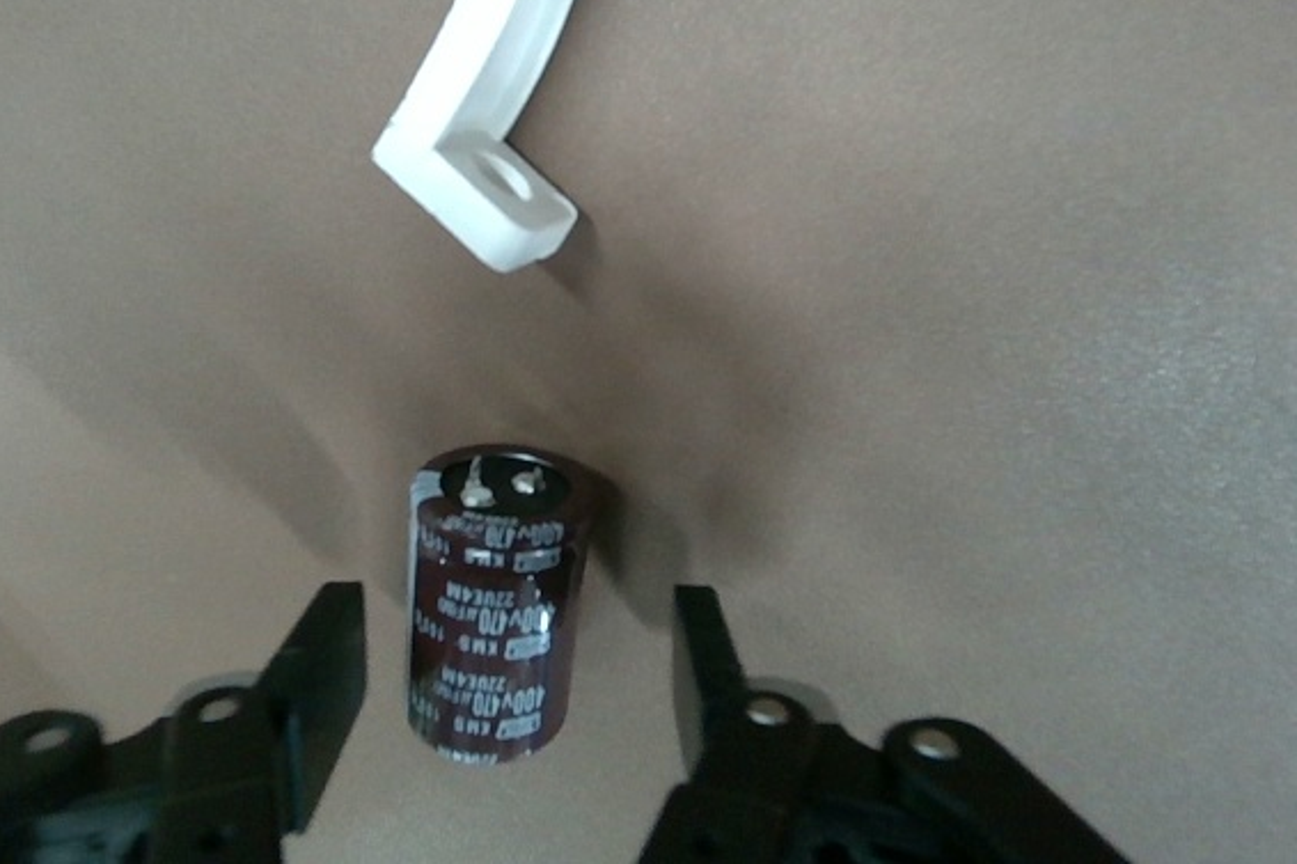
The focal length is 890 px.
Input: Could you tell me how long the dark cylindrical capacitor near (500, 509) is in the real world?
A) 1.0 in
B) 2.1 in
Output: B) 2.1 in
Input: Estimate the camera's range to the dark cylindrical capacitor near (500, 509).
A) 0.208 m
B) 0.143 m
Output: B) 0.143 m
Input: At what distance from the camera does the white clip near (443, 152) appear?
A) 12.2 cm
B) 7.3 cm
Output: A) 12.2 cm
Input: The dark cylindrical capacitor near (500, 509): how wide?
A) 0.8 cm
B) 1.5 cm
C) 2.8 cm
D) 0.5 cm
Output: C) 2.8 cm
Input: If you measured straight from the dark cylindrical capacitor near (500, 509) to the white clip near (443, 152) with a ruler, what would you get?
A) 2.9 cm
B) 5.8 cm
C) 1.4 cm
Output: B) 5.8 cm
